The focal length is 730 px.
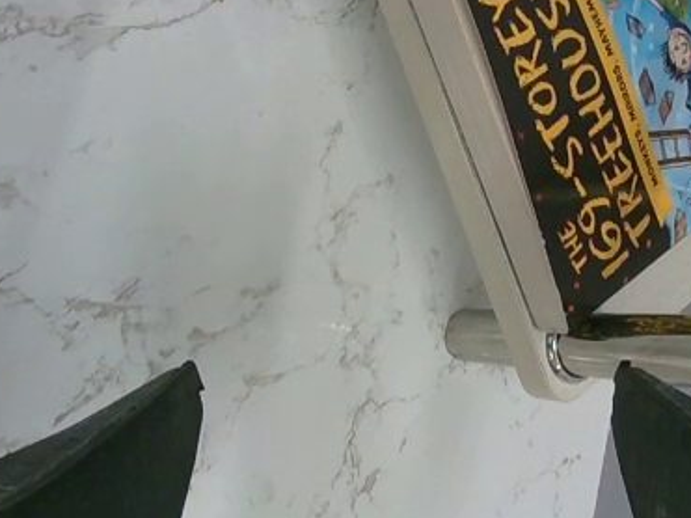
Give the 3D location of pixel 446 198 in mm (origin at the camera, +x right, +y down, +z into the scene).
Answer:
(46, -27, 328)

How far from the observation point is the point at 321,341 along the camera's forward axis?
0.294 m

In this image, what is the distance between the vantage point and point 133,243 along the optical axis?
258 mm

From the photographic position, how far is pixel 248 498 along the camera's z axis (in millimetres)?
276

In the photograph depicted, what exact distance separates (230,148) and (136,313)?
0.228 feet

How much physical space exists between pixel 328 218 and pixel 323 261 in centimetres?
1.8

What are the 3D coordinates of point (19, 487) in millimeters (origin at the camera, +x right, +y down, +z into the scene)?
(-39, 27, 90)

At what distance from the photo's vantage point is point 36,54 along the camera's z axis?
0.806 ft

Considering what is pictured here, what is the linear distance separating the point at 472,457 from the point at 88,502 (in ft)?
0.837

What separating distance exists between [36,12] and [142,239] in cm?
8.0

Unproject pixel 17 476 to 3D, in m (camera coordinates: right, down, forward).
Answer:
(-0.041, 0.027, 0.094)

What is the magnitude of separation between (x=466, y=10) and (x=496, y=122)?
3.5 centimetres

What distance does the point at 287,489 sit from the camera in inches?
11.16

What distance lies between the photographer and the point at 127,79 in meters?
0.260

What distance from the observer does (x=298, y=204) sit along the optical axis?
0.956 ft

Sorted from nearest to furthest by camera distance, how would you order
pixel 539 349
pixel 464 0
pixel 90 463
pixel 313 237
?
pixel 90 463 → pixel 464 0 → pixel 539 349 → pixel 313 237

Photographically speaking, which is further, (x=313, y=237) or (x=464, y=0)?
(x=313, y=237)

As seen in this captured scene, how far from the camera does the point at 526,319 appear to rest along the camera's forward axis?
0.864 ft

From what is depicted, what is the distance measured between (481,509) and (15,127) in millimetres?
248

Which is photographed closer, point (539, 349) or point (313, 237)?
point (539, 349)

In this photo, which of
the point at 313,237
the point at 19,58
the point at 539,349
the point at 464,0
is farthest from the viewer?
the point at 313,237

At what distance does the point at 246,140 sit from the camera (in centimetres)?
28.1

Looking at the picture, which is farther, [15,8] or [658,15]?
[658,15]
